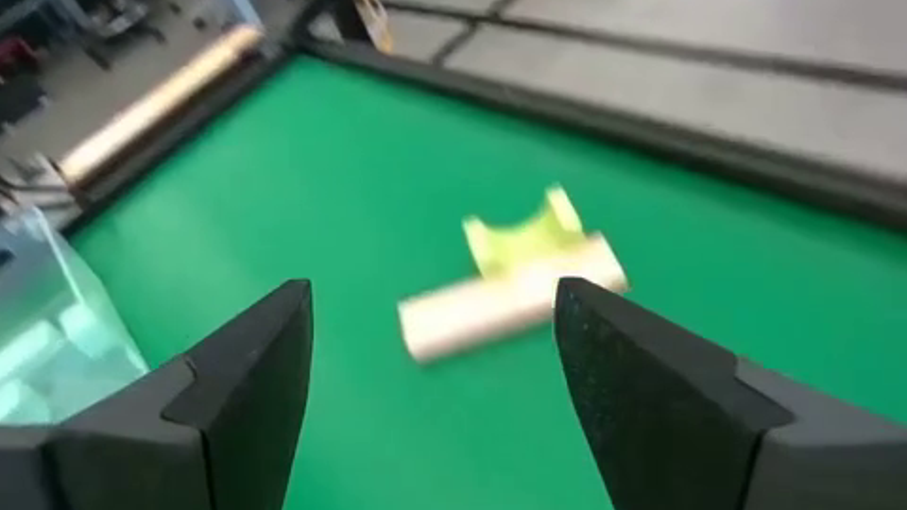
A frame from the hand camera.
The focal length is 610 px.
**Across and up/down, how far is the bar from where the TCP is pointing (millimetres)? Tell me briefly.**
62 millimetres right and 114 millimetres down, then it's aligned.

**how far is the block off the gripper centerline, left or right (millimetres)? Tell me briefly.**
Approximately 81 millimetres right.

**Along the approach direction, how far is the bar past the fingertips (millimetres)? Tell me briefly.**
Approximately 188 millimetres.

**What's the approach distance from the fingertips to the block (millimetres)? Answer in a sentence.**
The block is 226 millimetres ahead.

